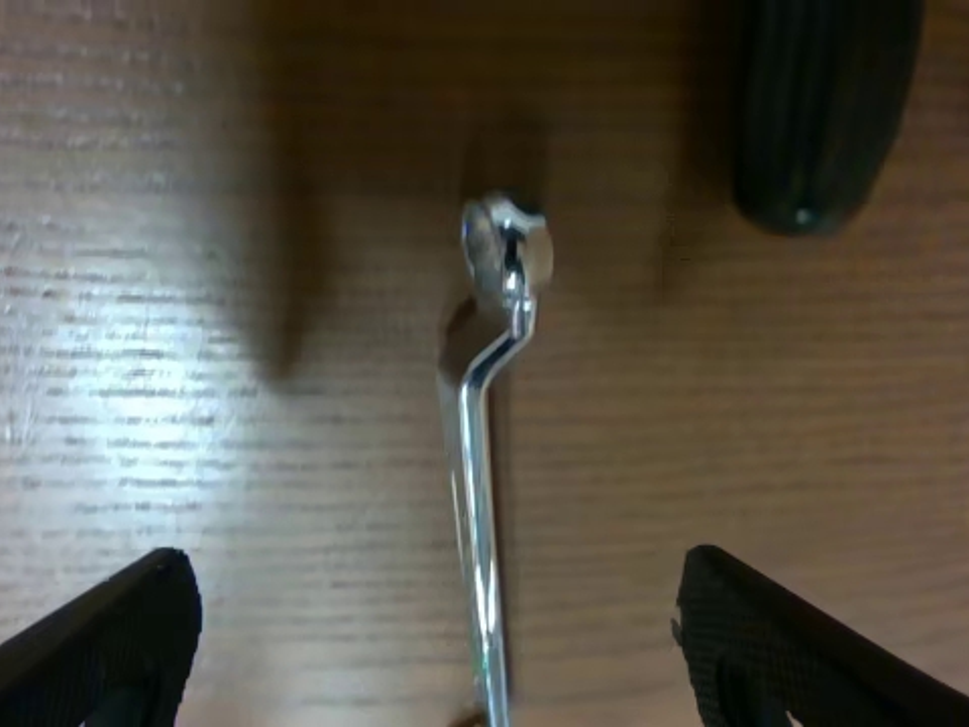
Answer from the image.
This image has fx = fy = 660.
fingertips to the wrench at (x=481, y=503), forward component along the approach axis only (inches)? 1.6 in.
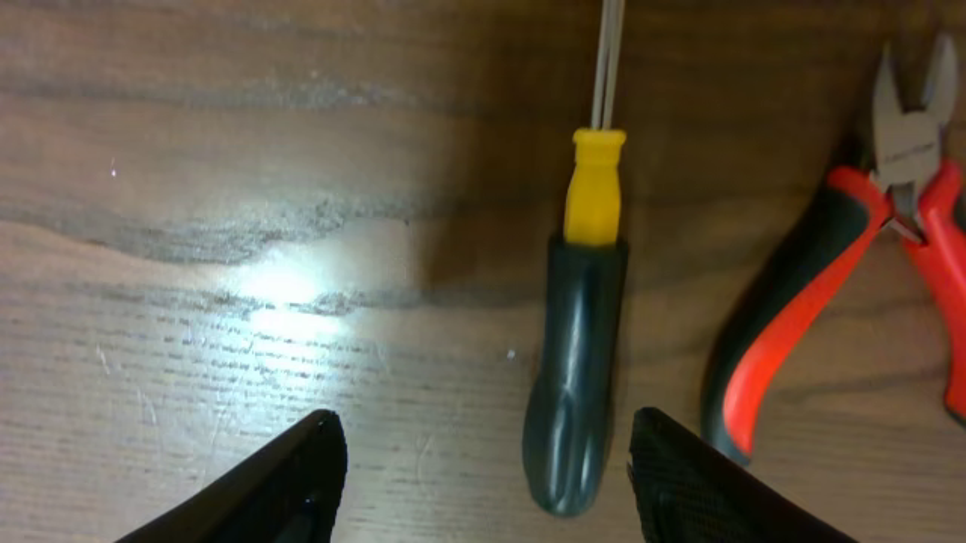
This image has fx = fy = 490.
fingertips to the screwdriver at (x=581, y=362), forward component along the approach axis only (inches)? 0.9 in.
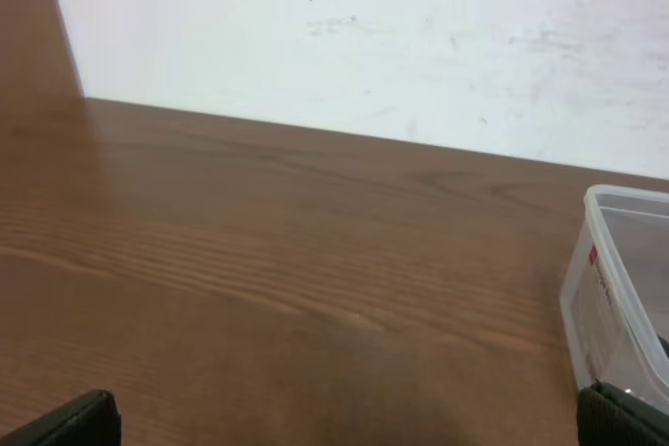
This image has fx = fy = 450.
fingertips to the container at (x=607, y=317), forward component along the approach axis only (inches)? 5.4 in.
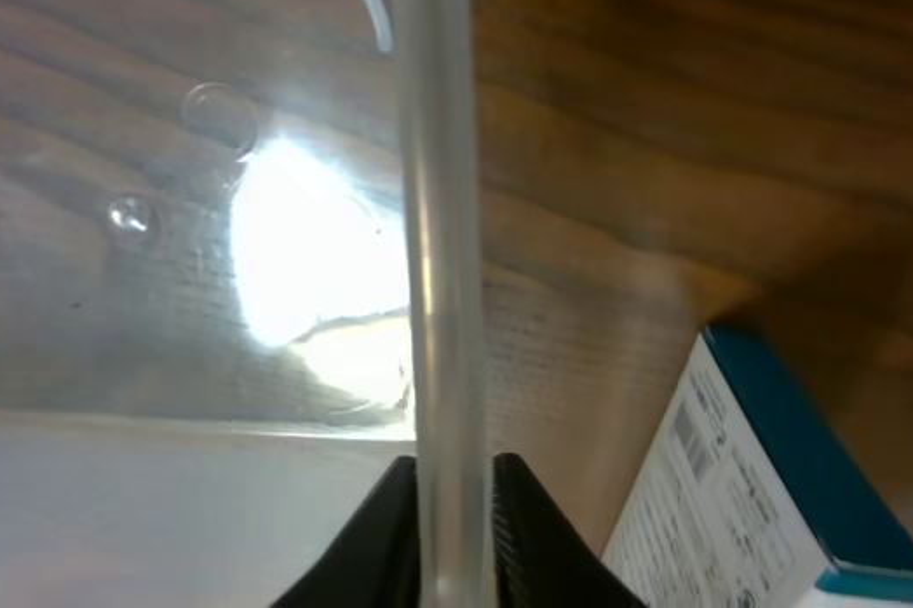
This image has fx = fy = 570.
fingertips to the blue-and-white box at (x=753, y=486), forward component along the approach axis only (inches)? 1.0 in.
